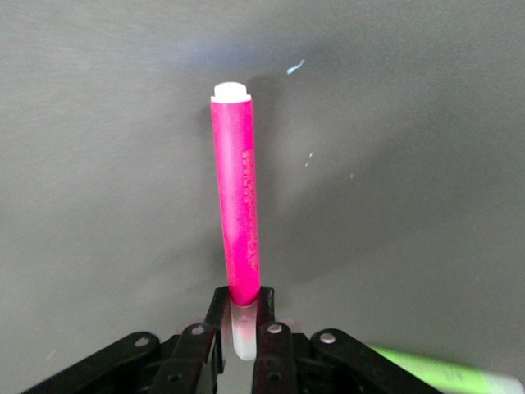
**I'd like to know the width of the marker at 232,108.**
0.015 m or so.

**How far off is the marker at 232,108 from whoever took this picture?**
I'd estimate 0.110 m.

